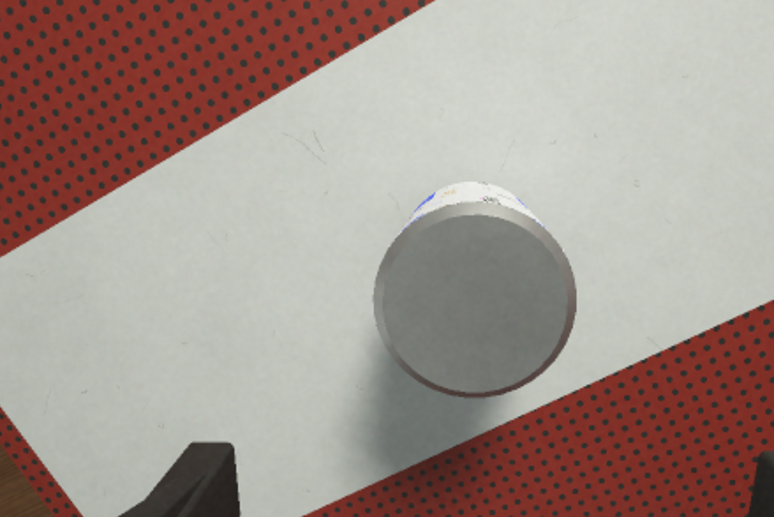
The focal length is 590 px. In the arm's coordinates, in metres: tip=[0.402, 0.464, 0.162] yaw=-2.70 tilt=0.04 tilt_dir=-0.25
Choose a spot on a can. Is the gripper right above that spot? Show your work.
Can: pixel (475, 293)
Where the gripper would land: (481, 329)
Offset right in the image ≈ -0.003 m
Offset up in the image ≈ 0.013 m
Image right, in the arm's axes = (cos(yaw), sin(yaw)) = (cos(-2.70), sin(-2.70)) = (-0.904, -0.427)
Image up, in the arm's axes = (-sin(yaw), cos(yaw)) = (0.427, -0.904)
Move = offset right * image right + offset up * image up = -0.003 * (-0.904, -0.427) + 0.013 * (0.427, -0.904) = (0.008, -0.010) m
Goal = tip + move = (0.402, 0.464) + (0.008, -0.010) = (0.410, 0.454) m
Length of the move = sqrt(0.008^2 + (-0.010)^2) = 0.013 m
Lined up (within 0.02 m)? 0.013 < 0.02, so yes
